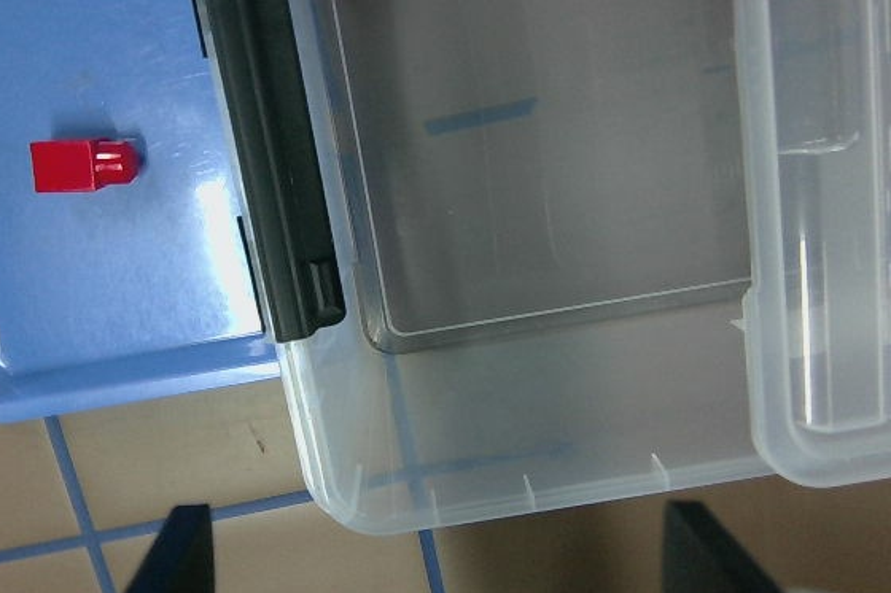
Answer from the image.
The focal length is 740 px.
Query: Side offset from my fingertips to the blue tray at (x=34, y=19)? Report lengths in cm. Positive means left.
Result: +23.1
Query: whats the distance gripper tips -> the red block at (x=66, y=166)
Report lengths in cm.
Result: 36.5
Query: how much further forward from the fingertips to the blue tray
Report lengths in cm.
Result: 31.4
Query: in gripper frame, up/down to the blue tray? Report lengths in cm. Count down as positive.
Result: -16.5
